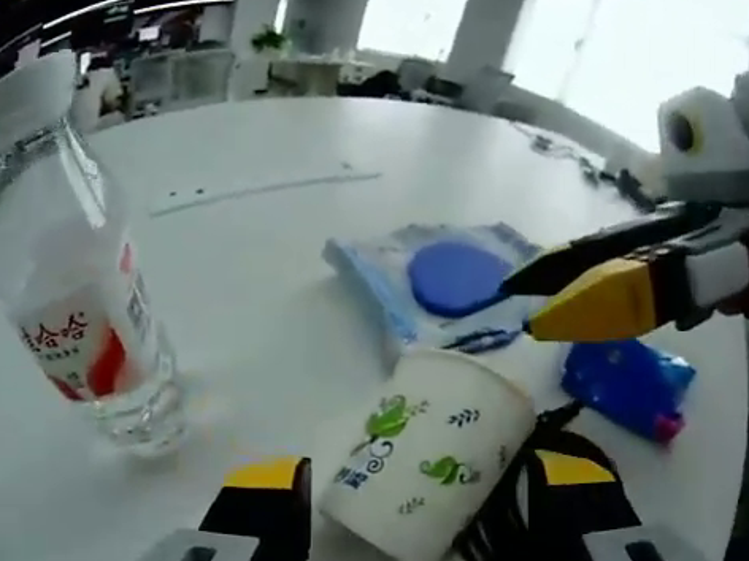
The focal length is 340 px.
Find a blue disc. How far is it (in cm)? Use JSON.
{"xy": [456, 278], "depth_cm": 26.6}
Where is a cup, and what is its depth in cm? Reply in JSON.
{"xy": [448, 423], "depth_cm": 11.8}
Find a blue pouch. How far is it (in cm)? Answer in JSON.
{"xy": [635, 384], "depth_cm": 22.7}
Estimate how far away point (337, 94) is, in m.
2.15
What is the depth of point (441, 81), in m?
2.12
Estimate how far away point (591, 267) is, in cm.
16.7
